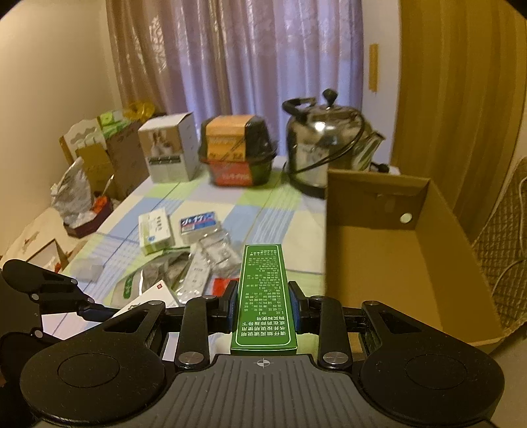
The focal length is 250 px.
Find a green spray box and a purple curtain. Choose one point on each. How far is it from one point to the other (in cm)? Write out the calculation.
Green spray box: at (263, 296), depth ≈ 11.5 cm
Purple curtain: at (257, 53), depth ≈ 123.5 cm
Difference in the image plane ≈ 110.5 cm
Depth difference = 123.5 − 11.5 = 112.0 cm
Total distance = √(difference in the image plane² + depth difference²) = √(110.5² + 112.0²) = 157.3 cm
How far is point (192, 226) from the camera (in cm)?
49.3
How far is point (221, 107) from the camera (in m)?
1.482
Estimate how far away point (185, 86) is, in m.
1.440
